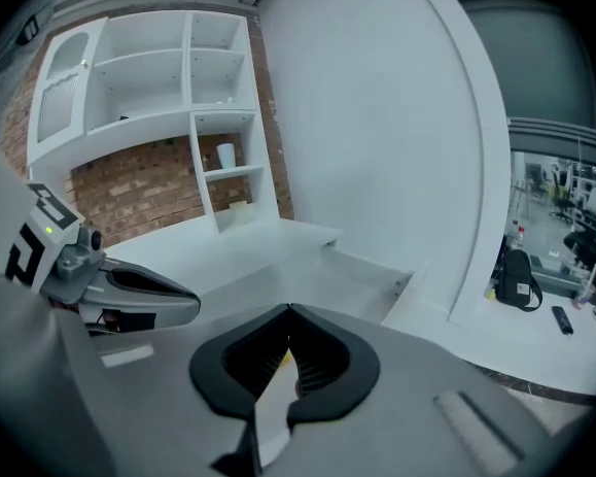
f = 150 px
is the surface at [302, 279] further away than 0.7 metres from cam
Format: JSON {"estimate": false}
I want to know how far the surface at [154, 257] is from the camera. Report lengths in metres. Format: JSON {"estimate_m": 0.464}
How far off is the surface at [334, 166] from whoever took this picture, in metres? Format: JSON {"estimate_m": 0.735}
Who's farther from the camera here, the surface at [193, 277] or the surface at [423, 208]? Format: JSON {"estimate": "surface at [423, 208]"}
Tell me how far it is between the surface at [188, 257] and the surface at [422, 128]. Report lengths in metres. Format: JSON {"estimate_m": 0.888}
